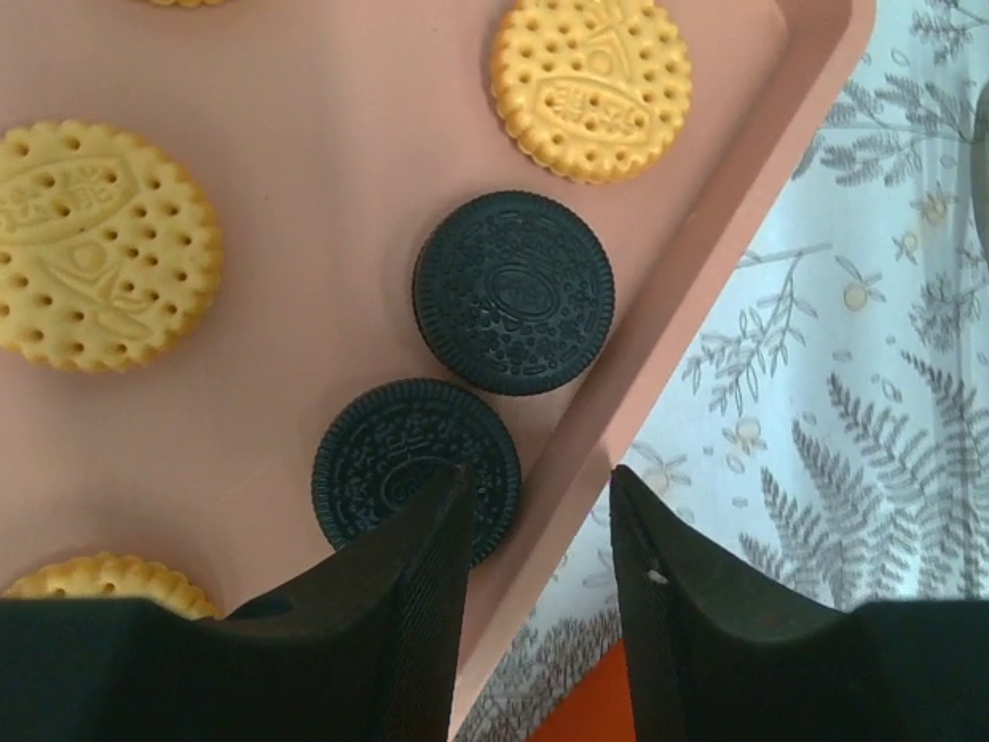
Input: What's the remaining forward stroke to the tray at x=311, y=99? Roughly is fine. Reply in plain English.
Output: In the gripper's forward direction, the gap from the tips to the tray measures 2 in.
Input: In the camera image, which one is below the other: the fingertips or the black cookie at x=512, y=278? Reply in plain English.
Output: The fingertips appear below the black cookie at x=512, y=278 in the camera image.
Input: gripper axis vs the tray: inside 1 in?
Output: Nope
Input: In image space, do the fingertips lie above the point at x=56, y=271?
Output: Nope.
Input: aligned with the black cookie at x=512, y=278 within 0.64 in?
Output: Nope
